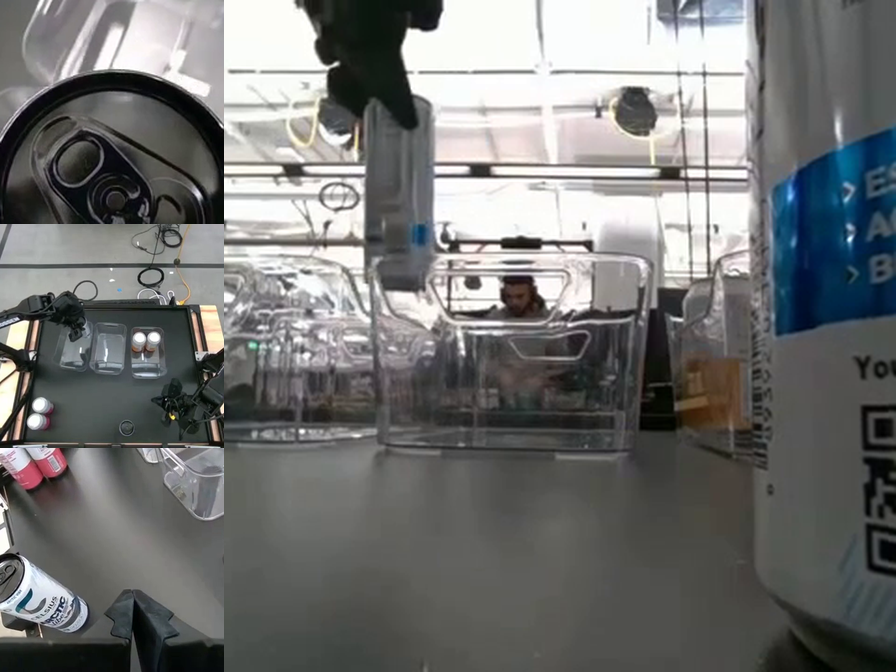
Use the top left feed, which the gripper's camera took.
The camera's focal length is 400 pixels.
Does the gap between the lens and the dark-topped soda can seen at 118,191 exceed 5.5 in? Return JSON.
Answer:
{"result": false}
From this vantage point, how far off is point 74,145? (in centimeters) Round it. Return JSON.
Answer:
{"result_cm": 9}
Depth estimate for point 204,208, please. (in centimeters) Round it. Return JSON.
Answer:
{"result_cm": 9}
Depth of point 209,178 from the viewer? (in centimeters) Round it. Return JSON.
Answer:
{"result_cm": 9}
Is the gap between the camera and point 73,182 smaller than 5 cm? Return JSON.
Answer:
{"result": false}
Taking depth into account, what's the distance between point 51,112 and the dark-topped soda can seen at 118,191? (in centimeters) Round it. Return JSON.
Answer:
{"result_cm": 2}
